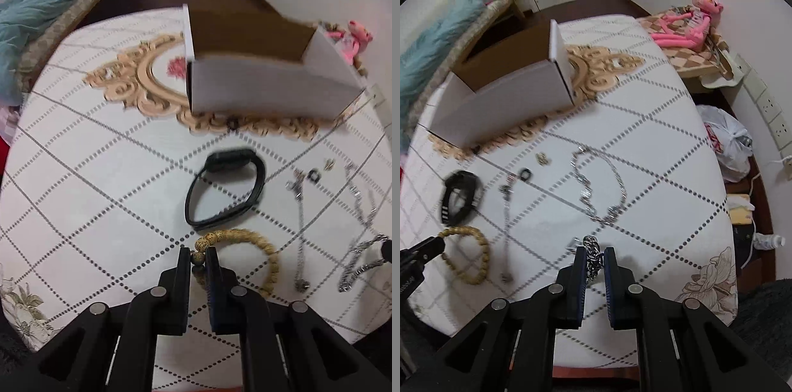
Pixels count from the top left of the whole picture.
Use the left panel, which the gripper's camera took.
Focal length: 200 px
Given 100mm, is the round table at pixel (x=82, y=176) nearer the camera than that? No.
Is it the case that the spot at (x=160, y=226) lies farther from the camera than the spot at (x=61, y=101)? No.
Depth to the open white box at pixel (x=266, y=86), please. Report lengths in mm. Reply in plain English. The distance between the lens and the open white box at pixel (x=266, y=86) is 145mm.
